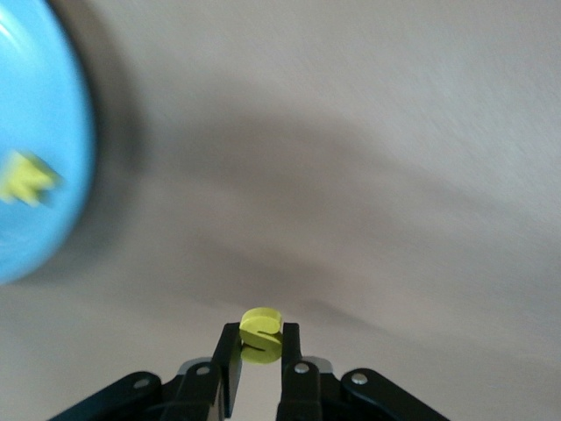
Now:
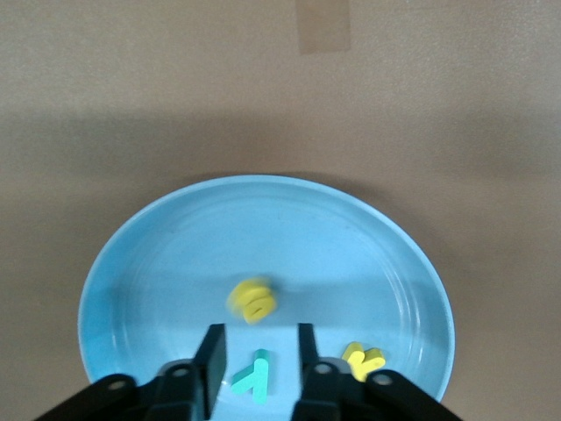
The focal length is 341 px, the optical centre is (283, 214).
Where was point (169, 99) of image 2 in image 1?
out of view
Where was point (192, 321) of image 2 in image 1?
out of view
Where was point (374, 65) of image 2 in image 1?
out of view
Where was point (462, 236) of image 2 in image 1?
[145, 68]
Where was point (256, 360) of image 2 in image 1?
out of view
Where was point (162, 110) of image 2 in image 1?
out of view
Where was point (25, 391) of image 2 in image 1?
out of view
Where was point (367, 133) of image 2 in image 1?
out of view
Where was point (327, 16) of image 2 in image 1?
out of view
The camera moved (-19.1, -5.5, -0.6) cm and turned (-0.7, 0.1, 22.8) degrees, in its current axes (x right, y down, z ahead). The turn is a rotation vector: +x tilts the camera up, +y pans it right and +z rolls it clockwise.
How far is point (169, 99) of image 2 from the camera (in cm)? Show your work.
Same point in image 1: out of view, so can't triangulate
Depth by eye ≈ 16.4 cm
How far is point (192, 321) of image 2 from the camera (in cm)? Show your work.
Same point in image 1: out of view, so can't triangulate
Depth by eye ≈ 19.6 cm
